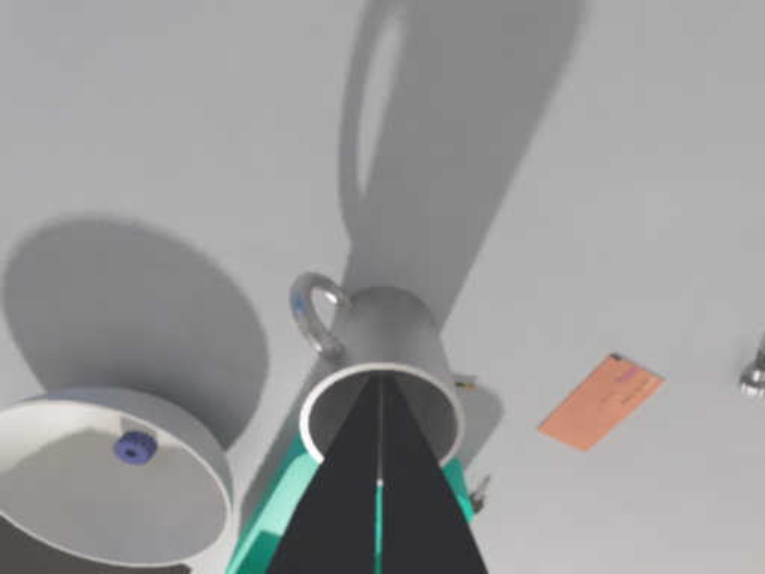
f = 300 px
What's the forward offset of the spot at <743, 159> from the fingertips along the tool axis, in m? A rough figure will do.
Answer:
0.10 m.
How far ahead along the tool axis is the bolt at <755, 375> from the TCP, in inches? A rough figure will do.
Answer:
3 in.
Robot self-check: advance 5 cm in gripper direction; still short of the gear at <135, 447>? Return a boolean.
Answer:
True
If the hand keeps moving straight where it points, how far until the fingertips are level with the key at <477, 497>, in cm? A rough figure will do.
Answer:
9 cm.
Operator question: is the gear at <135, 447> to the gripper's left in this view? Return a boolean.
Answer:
True
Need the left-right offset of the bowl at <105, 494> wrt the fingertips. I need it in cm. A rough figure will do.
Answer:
Left 24 cm.
